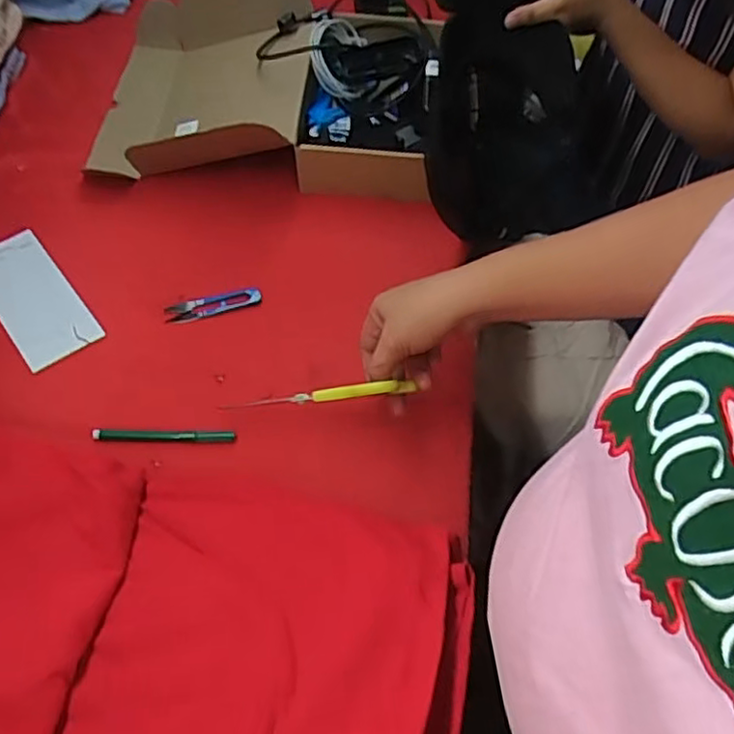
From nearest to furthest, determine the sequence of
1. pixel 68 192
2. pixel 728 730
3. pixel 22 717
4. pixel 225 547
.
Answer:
pixel 728 730 < pixel 22 717 < pixel 225 547 < pixel 68 192

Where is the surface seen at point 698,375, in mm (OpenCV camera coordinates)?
(123, 3, 247)

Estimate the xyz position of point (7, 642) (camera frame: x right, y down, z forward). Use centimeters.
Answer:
(-27.1, 20.8, 48.5)

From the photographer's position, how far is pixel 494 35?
2.120ft

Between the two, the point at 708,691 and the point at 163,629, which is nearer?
the point at 708,691

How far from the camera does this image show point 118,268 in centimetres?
69.5

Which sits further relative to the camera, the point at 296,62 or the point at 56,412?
the point at 296,62

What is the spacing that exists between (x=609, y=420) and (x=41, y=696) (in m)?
0.445

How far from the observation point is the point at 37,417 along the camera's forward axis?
0.623 metres

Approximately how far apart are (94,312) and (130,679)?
0.370 meters

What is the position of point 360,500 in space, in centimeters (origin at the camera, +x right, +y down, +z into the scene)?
(-0.6, 12.0, 58.8)

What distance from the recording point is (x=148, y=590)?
526 mm

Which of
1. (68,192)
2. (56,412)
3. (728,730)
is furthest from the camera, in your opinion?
(68,192)

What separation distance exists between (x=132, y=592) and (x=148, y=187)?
18.01 inches

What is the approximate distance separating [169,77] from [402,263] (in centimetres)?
43.6

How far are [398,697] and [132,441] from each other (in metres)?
0.330

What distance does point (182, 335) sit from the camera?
68.5 cm

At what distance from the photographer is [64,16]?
3.048ft

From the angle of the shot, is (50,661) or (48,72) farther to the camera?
(48,72)

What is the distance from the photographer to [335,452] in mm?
622

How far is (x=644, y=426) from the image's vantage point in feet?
0.865

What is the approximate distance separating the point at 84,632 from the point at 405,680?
0.249m

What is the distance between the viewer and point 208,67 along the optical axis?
0.879 meters
